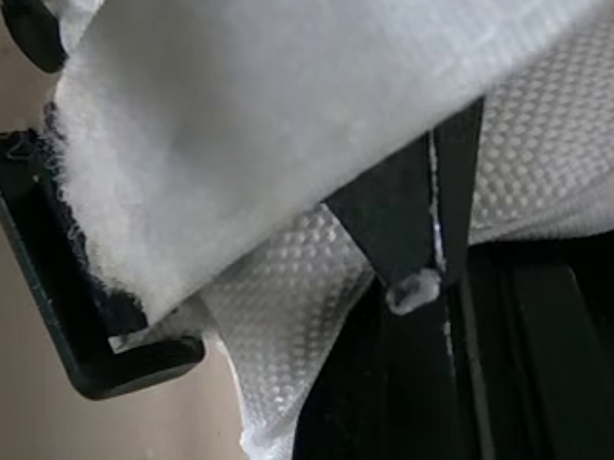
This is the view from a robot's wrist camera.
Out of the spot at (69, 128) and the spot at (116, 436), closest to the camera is the spot at (69, 128).
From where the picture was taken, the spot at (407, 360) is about 67 millimetres away.
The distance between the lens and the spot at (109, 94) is 72 millimetres.
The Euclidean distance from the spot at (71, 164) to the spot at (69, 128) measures 4 millimetres.
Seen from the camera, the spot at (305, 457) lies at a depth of 68 millimetres.
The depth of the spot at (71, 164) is 78 millimetres.
